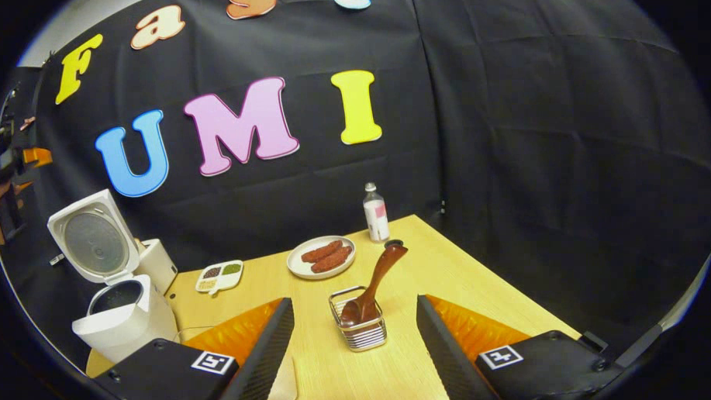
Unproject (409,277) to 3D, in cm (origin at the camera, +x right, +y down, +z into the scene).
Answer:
(12.3, 19.9, 53.2)

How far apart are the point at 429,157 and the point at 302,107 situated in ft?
1.76

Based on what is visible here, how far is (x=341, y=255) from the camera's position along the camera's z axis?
26.13 inches

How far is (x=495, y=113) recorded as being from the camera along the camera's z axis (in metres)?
0.69

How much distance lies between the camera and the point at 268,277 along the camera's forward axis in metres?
0.65

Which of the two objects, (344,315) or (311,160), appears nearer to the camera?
(344,315)

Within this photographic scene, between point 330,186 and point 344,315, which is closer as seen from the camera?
point 344,315

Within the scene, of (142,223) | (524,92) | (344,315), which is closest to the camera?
(344,315)

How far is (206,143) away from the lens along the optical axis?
2.332ft

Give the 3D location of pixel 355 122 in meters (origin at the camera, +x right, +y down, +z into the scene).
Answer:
(0.001, -0.305, 0.833)

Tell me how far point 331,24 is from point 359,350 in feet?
3.53

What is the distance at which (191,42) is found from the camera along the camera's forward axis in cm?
56.5

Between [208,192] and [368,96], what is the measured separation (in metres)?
0.69

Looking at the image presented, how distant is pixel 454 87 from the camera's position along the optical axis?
79.4cm

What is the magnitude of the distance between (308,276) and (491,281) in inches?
16.93

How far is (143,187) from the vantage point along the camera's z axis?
66.6cm

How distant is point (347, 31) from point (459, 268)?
0.94 m

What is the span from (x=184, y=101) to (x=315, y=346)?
896mm

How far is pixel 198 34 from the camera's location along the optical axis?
22.07 inches

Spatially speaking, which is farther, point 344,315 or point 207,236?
point 207,236

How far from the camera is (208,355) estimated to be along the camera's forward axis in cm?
6.5

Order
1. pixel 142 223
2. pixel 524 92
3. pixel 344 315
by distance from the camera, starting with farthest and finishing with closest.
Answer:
pixel 142 223, pixel 524 92, pixel 344 315

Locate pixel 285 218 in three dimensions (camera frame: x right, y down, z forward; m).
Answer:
(-0.248, 0.075, 0.863)
